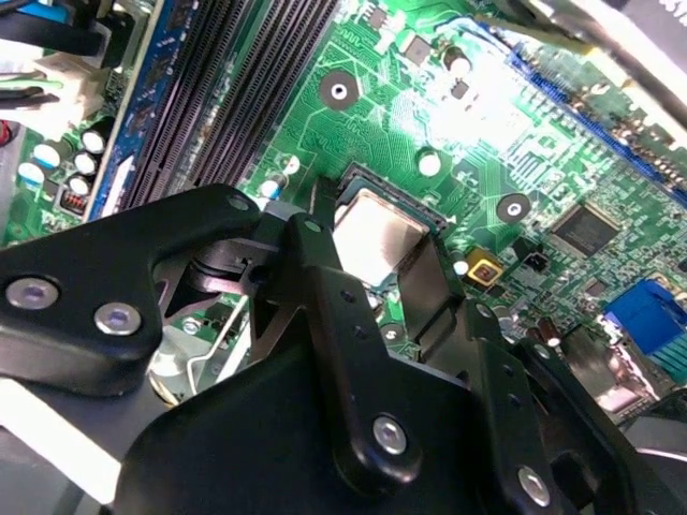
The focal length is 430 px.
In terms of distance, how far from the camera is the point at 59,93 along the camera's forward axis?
0.110 meters

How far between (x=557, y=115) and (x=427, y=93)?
4.3cm

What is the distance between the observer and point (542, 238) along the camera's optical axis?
0.528 feet

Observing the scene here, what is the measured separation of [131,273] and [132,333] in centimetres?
1.4

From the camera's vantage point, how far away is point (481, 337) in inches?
4.25

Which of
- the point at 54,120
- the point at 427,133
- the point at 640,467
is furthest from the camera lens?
the point at 427,133

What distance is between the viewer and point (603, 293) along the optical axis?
175 millimetres

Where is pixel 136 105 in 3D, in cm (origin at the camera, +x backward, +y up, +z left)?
(-10.8, 3.8, 5.3)

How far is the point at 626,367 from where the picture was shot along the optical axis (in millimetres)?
168

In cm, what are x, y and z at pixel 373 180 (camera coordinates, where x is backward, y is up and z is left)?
(-14.5, 2.5, -1.0)

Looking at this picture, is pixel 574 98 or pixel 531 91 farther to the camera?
pixel 531 91

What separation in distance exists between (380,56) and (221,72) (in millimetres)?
48

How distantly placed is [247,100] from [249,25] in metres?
0.021

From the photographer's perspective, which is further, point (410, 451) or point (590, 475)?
point (590, 475)

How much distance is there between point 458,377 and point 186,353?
0.492ft

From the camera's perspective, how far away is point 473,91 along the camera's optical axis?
0.429 feet

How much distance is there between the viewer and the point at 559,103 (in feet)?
0.401

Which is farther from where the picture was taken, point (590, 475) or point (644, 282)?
point (644, 282)

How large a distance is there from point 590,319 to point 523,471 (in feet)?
0.447

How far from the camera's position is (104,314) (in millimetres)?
64

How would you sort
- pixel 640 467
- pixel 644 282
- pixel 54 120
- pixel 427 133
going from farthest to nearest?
pixel 644 282, pixel 427 133, pixel 54 120, pixel 640 467

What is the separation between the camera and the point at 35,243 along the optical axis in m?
0.069

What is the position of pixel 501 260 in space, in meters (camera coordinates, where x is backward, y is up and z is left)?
(-0.167, -0.002, -0.063)
